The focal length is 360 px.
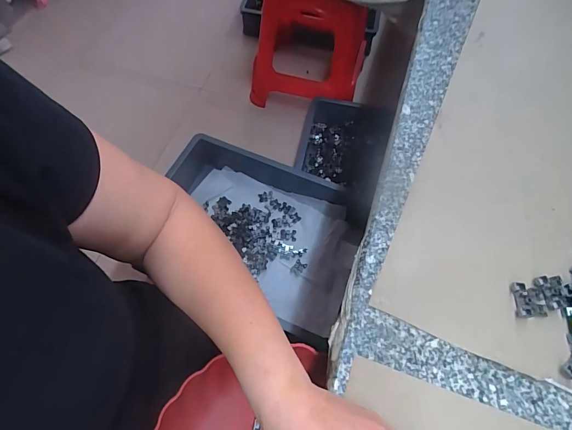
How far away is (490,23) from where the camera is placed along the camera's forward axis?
1.779 ft

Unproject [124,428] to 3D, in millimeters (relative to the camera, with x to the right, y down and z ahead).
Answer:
(-149, 197, 329)

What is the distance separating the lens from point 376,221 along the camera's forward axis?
0.384 m

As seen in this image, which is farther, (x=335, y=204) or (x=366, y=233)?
(x=335, y=204)

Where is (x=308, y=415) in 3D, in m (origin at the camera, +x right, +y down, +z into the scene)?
(0.015, 0.138, 0.246)

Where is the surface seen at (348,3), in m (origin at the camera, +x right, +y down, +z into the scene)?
(0.211, -0.710, 1.200)

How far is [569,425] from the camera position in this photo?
30.2 cm

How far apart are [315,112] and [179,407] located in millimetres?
1284

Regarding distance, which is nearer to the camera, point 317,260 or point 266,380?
point 266,380

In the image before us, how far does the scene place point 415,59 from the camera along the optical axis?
1.676 feet

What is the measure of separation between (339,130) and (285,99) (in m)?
0.299

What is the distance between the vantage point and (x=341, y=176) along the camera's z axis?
1.285 m

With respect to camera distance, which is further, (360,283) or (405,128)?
(405,128)

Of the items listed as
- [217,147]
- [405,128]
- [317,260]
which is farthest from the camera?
[217,147]

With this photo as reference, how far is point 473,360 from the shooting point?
0.322m

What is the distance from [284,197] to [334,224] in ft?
0.601

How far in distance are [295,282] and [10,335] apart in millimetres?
856

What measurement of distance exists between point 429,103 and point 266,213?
70.9cm

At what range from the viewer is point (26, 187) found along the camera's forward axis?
0.186 meters

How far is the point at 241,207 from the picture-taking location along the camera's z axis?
3.726 ft

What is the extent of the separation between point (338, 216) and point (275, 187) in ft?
0.746

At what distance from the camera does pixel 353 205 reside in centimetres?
105.3

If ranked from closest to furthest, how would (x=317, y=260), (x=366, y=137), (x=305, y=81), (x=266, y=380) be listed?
1. (x=266, y=380)
2. (x=317, y=260)
3. (x=366, y=137)
4. (x=305, y=81)
